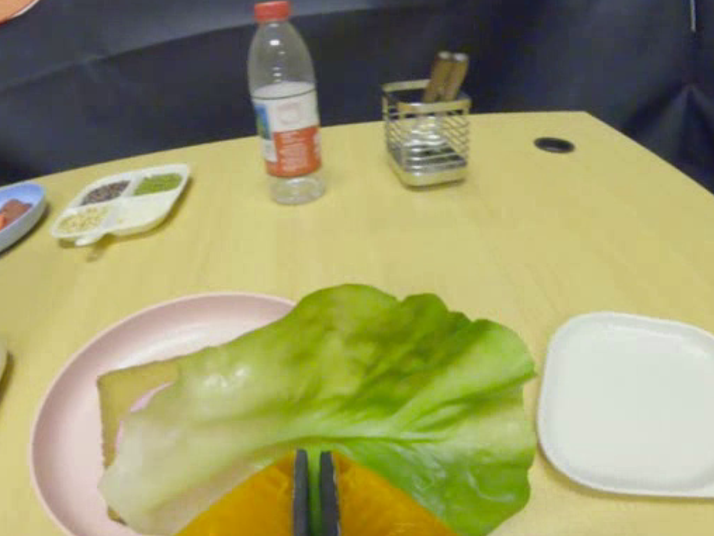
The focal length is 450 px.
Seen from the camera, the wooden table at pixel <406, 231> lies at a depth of 417 millimeters.
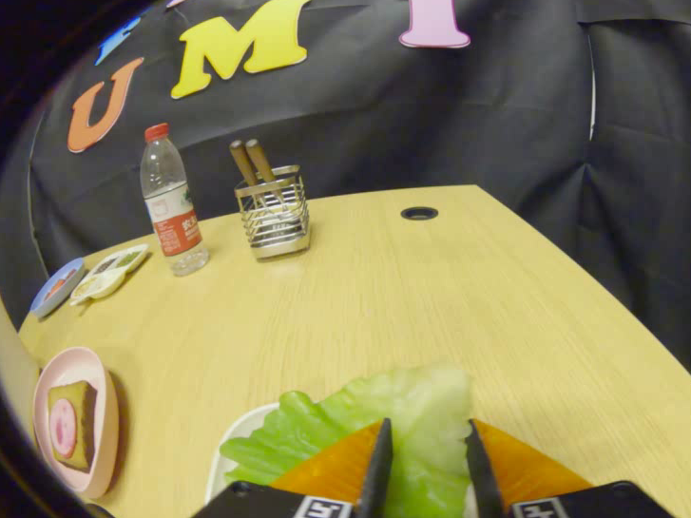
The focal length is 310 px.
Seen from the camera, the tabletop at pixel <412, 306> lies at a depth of 255 millimeters.
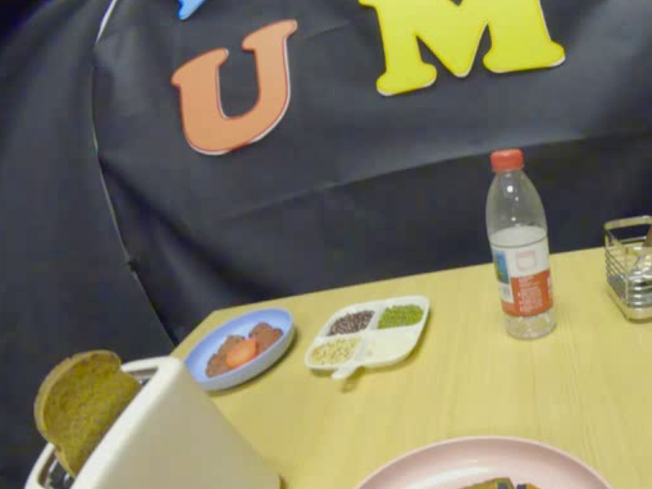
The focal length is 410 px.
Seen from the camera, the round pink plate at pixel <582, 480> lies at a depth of 188 millimeters.
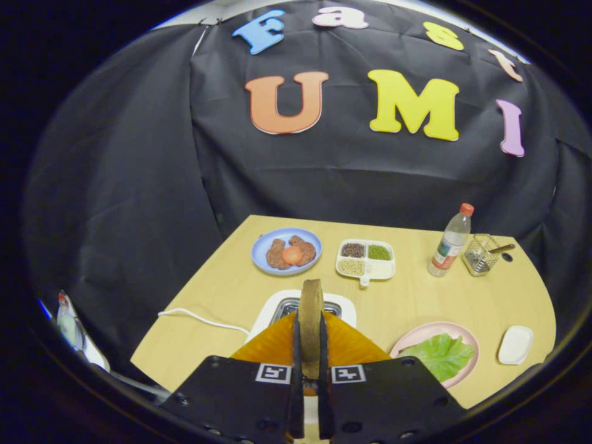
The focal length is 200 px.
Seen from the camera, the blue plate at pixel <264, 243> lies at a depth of 610 millimeters.
